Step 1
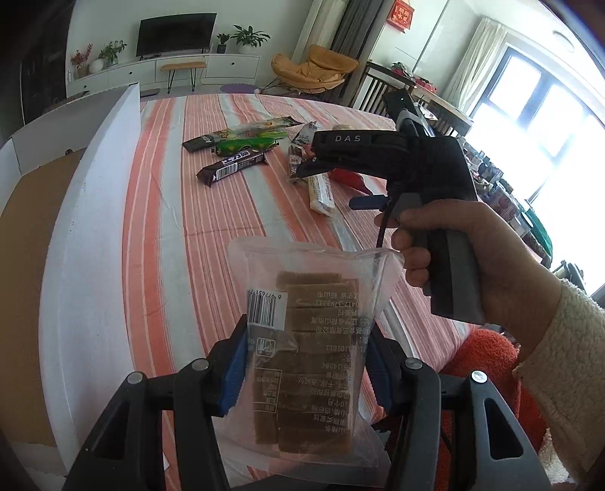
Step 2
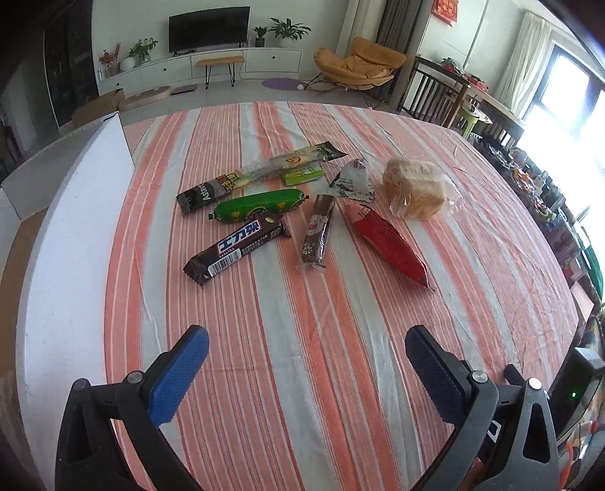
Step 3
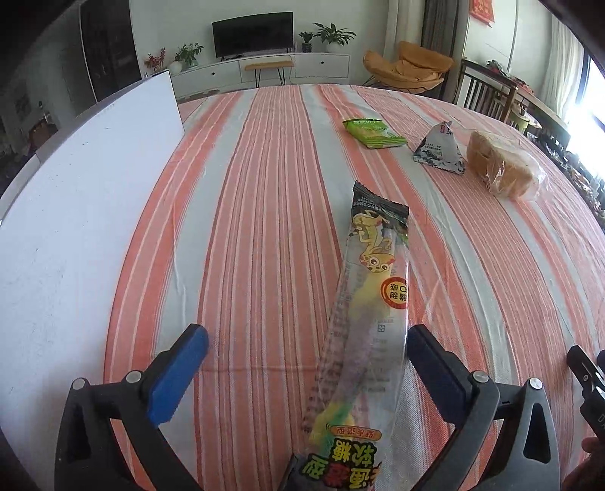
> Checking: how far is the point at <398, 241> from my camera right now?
12.3 centimeters
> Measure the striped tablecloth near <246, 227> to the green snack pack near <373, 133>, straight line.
17.1 centimeters
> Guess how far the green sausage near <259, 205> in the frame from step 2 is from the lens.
22.8 centimeters
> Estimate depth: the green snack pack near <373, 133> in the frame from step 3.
21.6 centimeters
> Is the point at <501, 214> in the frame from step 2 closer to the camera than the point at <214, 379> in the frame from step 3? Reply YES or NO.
NO
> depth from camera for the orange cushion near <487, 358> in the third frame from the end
19.4 centimeters
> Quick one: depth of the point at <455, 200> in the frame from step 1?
13.7 centimeters
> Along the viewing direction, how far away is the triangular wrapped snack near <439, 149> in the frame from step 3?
19.3 centimeters
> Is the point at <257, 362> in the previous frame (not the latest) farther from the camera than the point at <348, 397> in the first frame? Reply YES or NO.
YES
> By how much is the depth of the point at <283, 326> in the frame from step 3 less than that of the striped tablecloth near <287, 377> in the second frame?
4.8 centimeters
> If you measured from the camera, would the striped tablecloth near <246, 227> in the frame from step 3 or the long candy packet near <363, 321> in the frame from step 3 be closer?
The long candy packet
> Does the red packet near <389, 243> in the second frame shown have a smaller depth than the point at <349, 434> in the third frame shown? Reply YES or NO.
NO
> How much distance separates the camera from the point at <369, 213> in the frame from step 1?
31.5 centimeters
